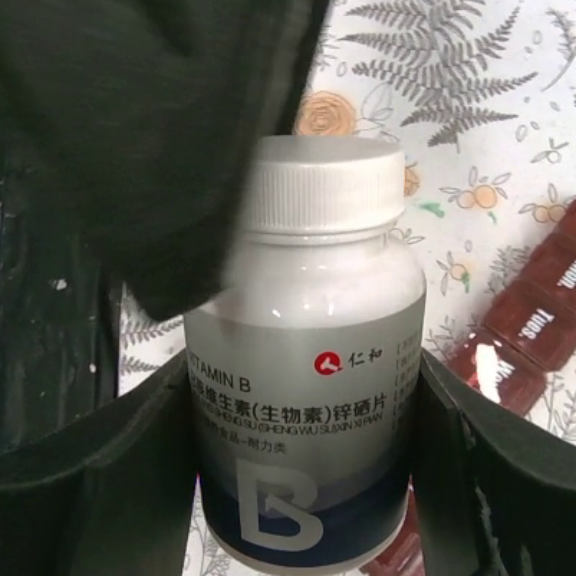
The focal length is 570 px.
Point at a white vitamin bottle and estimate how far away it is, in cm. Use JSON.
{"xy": [303, 355], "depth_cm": 9.8}
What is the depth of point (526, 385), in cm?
24.2
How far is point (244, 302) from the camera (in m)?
0.098
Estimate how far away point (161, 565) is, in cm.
10.2
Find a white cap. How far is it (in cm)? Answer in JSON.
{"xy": [316, 186], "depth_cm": 9.2}
